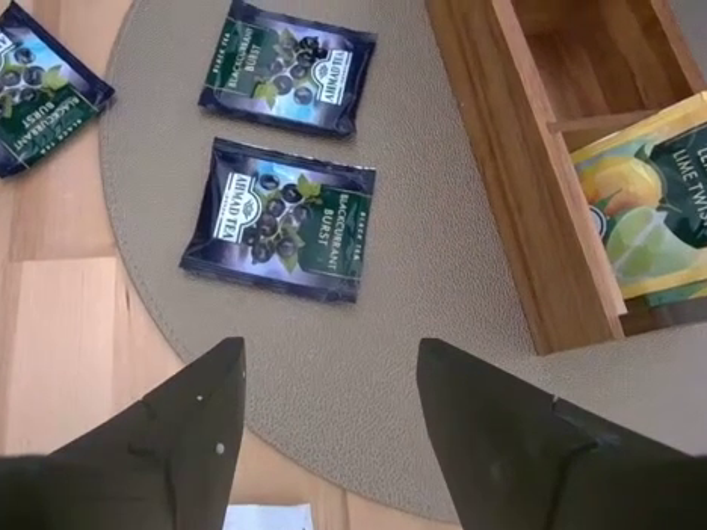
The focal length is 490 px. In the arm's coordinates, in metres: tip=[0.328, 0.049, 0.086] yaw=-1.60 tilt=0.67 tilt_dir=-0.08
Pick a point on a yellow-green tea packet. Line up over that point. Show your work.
Yellow-green tea packet: pixel (666, 180)
Spot straight below the gripper: (310, 389)
Gap right in the image ≈ 0.129 m
Gap up in the image ≈ 0.072 m
Image right, in the arm's axes = (cos(yaw), sin(yaw)) = (cos(-1.60), sin(-1.60)) = (-0.029, -1.000)
Image up, in the arm's axes = (-sin(yaw), cos(yaw)) = (1.000, -0.029)
Move = gap right * image right + gap up * image up = 0.129 * (-0.029, -1.000) + 0.072 * (1.000, -0.029) = (0.068, -0.131) m
New position = tip + move = (0.328, 0.049) + (0.068, -0.131) = (0.396, -0.082) m
Length of the move = sqrt(0.068^2 + (-0.131)^2) = 0.148 m
Lined up to begin with (within 0.02 m)? 0.148 >= 0.02, so no
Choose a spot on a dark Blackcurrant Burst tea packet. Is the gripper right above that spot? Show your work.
Dark Blackcurrant Burst tea packet: pixel (281, 228)
Spot straight below the gripper: (310, 389)
Gap right in the image ≈ -0.013 m
Gap up in the image ≈ 0.069 m
Image right, in the arm's axes = (cos(yaw), sin(yaw)) = (cos(-1.60), sin(-1.60)) = (-0.029, -1.000)
Image up, in the arm's axes = (-sin(yaw), cos(yaw)) = (1.000, -0.029)
Move = gap right * image right + gap up * image up = -0.013 * (-0.029, -1.000) + 0.069 * (1.000, -0.029) = (0.069, 0.011) m
New position = tip + move = (0.328, 0.049) + (0.069, 0.011) = (0.397, 0.060) m
Length of the move = sqrt(0.069^2 + 0.011^2) = 0.070 m
Lined up (within 0.02 m)? 0.070 >= 0.02, so no
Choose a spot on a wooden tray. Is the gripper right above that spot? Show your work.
Wooden tray: pixel (565, 67)
Spot straight below the gripper: (310, 389)
Gap right in the image ≈ 0.130 m
Gap up in the image ≈ 0.159 m
Image right, in the arm's axes = (cos(yaw), sin(yaw)) = (cos(-1.60), sin(-1.60)) = (-0.029, -1.000)
Image up, in the arm's axes = (-sin(yaw), cos(yaw)) = (1.000, -0.029)
Move = gap right * image right + gap up * image up = 0.130 * (-0.029, -1.000) + 0.159 * (1.000, -0.029) = (0.155, -0.135) m
New position = tip + move = (0.328, 0.049) + (0.155, -0.135) = (0.483, -0.086) m
Length of the move = sqrt(0.155^2 + (-0.135)^2) = 0.206 m
Lined up (within 0.02 m)? 0.206 >= 0.02, so no
